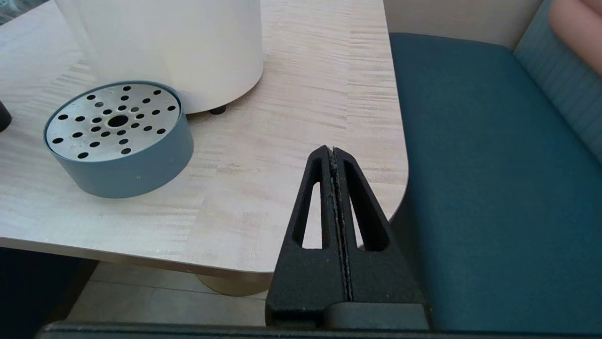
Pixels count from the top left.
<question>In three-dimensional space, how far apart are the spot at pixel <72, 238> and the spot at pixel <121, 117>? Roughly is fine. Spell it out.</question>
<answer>Twelve centimetres.</answer>
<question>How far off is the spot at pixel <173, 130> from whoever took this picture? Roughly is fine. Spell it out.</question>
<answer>Twenty-eight centimetres.</answer>
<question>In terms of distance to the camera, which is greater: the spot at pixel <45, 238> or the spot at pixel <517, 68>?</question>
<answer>The spot at pixel <517, 68>.</answer>
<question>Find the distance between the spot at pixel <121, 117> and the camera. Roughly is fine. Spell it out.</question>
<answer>Twenty-nine centimetres.</answer>
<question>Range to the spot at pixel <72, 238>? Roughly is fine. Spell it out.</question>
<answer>Twenty-five centimetres.</answer>
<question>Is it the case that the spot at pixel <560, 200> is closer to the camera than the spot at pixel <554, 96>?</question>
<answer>Yes.</answer>
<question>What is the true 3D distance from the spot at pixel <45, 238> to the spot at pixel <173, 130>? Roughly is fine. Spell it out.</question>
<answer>Fourteen centimetres.</answer>
